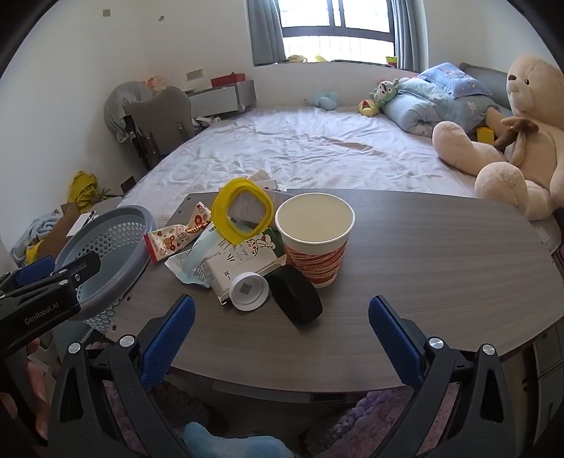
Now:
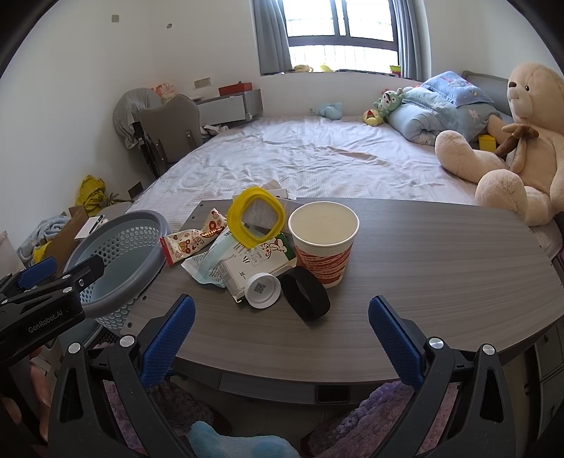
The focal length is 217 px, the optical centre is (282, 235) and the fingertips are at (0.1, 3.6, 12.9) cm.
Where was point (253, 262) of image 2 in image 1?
[239, 260]
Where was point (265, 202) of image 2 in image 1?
[252, 194]
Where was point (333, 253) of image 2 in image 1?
[326, 251]
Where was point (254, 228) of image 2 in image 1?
[241, 223]
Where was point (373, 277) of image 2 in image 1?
[370, 275]
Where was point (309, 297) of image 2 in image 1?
[299, 300]
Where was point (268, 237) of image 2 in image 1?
[255, 232]
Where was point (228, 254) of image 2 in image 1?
[213, 251]
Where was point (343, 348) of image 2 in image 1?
[337, 354]
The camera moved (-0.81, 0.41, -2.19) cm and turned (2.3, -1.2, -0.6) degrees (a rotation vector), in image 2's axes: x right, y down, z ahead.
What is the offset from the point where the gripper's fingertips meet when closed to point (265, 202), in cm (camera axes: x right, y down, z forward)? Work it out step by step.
Same point in image 1: (252, 194)
Lens distortion: small
With the camera's turn undone = (252, 194) rotated by (-2.3, 1.2, 0.6) degrees = (257, 203)
Parallax in x = 257 - 265 = -8 px, too small to triangulate
Depth ≈ 28.3 cm
Right of the camera = (x - centre x) · depth / focal length = (265 - 282) · 28.3 / 217 = -2.2 cm
Down from the camera = (y - centre y) · depth / focal length = (202 - 235) · 28.3 / 217 = -4.3 cm
Offset = (right, down, depth) - fingertips = (-2.2, -4.3, 28.3) - (0.1, 3.6, 12.9) = (-2.3, -7.9, 15.4) cm
Between the fingers? no
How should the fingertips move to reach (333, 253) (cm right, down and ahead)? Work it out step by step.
Same point in image 1: (326, 251)
Lens distortion: small
With the camera's turn undone = (326, 251) rotated by (-2.3, 1.2, 0.6) degrees = (331, 260)
Parallax in y = 260 - 253 = 7 px, too small to triangulate
Depth ≈ 19.7 cm
Right of the camera ≈ 4.8 cm
Down from the camera ≈ 1.7 cm
Offset = (right, down, depth) - fingertips = (4.8, 1.7, 19.7) - (0.1, 3.6, 12.9) = (4.7, -1.9, 6.8) cm
Between the fingers? no
